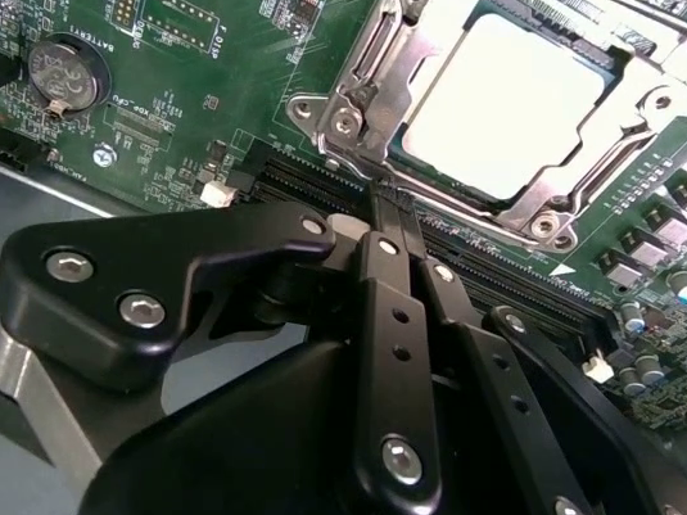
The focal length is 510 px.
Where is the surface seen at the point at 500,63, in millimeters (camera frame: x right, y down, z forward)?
(39, -49, 125)

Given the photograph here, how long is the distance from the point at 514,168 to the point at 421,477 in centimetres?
10.2

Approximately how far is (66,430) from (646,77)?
0.143m

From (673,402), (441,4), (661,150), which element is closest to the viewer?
(441,4)

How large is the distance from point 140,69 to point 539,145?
0.116 meters

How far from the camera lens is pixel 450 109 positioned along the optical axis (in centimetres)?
13.4

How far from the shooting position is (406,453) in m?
0.067

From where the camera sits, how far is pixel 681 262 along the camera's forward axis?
0.167 metres

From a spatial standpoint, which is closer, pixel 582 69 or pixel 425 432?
pixel 425 432

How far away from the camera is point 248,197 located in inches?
6.21

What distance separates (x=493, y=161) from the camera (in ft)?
0.467

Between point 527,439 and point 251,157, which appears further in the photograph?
point 251,157

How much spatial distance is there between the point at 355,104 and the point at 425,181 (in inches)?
1.28

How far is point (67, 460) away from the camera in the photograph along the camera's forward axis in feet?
0.219

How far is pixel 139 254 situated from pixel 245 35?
8.0cm

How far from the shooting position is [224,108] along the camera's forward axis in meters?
0.151

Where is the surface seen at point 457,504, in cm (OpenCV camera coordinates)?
(1.6, 3.5, 7.3)

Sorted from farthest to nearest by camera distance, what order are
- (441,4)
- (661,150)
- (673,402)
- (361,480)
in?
1. (673,402)
2. (661,150)
3. (441,4)
4. (361,480)

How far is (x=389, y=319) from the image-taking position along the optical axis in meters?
0.092

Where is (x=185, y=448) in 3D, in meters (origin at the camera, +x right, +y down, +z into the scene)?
(-0.019, 0.023, 0.063)

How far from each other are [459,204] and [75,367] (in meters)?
0.118

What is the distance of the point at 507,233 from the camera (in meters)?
0.163

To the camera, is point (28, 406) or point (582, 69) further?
point (582, 69)
